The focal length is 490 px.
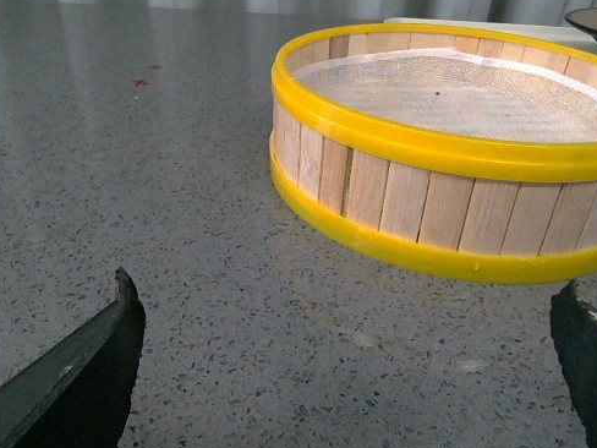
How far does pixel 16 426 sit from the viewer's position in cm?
6.4

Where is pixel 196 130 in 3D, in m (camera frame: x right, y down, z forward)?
(-0.073, -0.067, 0.348)

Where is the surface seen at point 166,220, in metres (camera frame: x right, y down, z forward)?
(-0.068, -0.002, 0.252)

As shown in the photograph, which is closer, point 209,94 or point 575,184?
point 575,184

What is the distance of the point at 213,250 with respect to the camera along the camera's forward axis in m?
0.23

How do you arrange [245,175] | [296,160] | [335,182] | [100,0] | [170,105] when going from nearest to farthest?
[335,182] → [296,160] → [245,175] → [170,105] → [100,0]

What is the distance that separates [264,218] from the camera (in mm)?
256

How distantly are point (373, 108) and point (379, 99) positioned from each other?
0.02m

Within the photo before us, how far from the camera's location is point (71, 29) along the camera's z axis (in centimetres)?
60.2

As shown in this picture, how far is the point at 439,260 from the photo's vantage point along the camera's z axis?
0.706 feet

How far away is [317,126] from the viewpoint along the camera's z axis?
0.22 meters

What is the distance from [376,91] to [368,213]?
0.15m

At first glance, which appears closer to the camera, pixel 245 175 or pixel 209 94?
pixel 245 175

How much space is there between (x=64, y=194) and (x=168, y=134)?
3.66 inches

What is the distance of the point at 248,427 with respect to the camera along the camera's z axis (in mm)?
156

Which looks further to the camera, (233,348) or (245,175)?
(245,175)

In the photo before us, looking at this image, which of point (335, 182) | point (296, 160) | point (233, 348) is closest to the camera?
point (233, 348)

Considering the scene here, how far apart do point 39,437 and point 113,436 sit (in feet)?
0.07

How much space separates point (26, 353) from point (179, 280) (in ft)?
0.21

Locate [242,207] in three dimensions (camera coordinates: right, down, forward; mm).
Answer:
(-30, -9, 264)

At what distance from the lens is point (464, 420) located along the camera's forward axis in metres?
0.16

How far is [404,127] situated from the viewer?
19.6 cm

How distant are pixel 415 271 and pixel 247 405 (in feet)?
0.33
